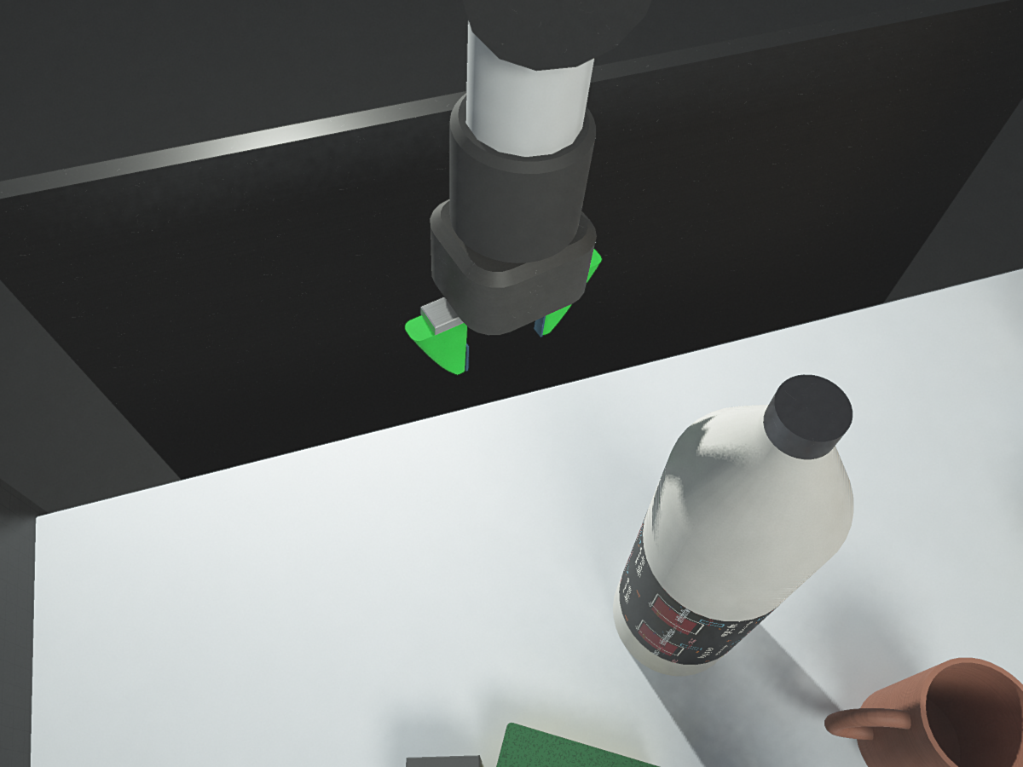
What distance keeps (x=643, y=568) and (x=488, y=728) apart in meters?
0.180

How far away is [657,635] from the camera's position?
48.5 centimetres

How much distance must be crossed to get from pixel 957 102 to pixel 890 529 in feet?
1.738

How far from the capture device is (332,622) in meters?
0.569

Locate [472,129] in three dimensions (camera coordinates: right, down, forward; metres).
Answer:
(-0.014, -0.092, 0.285)

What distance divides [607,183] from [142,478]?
3.431 ft

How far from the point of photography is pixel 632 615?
1.660ft

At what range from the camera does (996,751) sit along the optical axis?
1.572 feet

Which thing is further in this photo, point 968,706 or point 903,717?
point 968,706

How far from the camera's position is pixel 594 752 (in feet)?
1.602

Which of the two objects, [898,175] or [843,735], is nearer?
[843,735]

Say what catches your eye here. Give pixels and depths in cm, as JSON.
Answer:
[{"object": "bottle", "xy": [736, 526], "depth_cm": 34.1}]

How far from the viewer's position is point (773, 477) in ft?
1.059

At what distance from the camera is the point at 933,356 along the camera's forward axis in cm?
68.4

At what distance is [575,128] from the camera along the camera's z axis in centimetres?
28.1

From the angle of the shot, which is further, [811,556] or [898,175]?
[898,175]

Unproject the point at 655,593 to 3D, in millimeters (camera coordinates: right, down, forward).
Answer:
(81, 118, 440)

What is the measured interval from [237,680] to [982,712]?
49.2 cm
